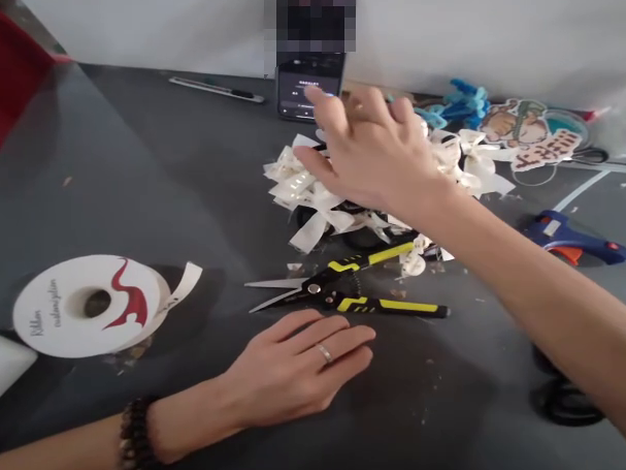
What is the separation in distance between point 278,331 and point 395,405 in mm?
150

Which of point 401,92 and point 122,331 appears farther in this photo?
point 401,92

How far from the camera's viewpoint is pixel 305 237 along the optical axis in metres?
0.35

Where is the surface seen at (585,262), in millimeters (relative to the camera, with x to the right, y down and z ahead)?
(312, 42, 354)

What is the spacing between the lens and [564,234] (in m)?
0.35

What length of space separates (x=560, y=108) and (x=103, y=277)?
60.7 centimetres

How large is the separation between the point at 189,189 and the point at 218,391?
27.5 cm

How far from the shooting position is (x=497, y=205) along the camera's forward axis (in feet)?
1.28

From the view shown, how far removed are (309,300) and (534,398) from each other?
245mm

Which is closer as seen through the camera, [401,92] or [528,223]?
[528,223]

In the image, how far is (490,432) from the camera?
283 mm

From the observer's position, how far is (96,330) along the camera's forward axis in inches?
11.28

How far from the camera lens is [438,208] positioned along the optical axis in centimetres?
23.6

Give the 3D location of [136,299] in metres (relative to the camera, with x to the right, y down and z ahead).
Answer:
(-0.156, 0.076, 0.297)

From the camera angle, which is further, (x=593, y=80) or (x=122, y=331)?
(x=593, y=80)

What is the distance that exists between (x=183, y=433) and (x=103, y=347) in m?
0.12

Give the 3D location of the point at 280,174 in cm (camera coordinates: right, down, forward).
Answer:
(-3.4, -8.6, 35.8)

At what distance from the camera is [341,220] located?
33.4cm

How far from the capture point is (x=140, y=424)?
24.2cm

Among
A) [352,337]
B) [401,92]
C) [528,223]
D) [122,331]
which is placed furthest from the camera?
[401,92]

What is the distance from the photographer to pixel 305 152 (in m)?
0.30

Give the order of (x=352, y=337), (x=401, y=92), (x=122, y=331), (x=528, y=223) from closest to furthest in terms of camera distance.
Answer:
(x=352, y=337) → (x=122, y=331) → (x=528, y=223) → (x=401, y=92)

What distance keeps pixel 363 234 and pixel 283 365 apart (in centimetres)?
19.6
